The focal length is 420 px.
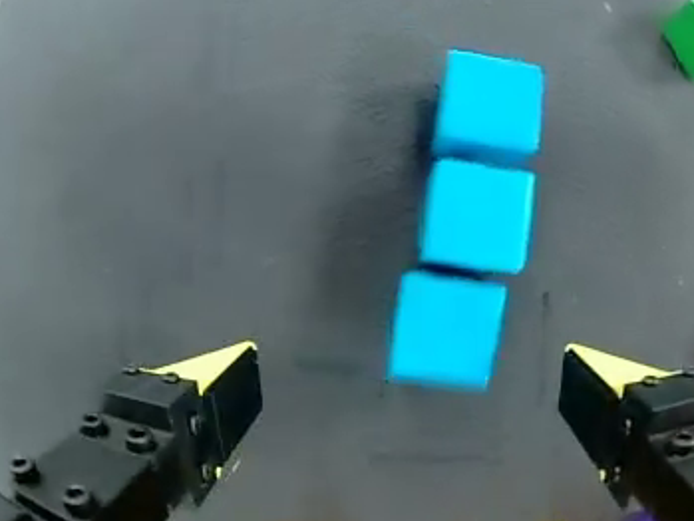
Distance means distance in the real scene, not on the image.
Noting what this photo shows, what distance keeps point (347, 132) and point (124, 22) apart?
0.433 feet

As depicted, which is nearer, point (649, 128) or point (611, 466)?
point (611, 466)

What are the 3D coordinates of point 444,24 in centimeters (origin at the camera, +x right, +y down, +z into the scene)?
(3.7, -9.3, 14.4)

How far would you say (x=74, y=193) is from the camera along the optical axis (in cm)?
16.5

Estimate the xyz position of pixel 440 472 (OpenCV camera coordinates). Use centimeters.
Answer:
(3.3, 8.5, 14.9)

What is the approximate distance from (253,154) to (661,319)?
0.178 meters

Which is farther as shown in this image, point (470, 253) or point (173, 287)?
point (173, 287)

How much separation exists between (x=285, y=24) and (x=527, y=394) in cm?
17.7

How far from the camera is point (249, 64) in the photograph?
0.506 feet

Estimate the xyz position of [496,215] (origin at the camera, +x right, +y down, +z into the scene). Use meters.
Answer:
(0.043, -0.013, 0.116)

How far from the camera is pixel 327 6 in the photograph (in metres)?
0.150

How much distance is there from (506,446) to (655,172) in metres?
0.127

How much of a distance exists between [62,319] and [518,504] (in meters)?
0.217

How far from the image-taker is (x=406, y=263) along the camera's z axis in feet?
0.487

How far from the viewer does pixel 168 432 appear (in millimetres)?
69

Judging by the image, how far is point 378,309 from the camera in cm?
15.0

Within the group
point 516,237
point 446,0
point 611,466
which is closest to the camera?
point 611,466

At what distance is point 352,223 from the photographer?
150 millimetres

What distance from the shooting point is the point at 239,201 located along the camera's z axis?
0.509 ft

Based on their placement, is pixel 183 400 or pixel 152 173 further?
pixel 152 173

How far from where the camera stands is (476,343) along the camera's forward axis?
11.7 cm

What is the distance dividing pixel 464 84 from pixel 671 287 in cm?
12.1

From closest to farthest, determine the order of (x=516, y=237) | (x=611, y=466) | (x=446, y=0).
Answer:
(x=611, y=466) < (x=516, y=237) < (x=446, y=0)
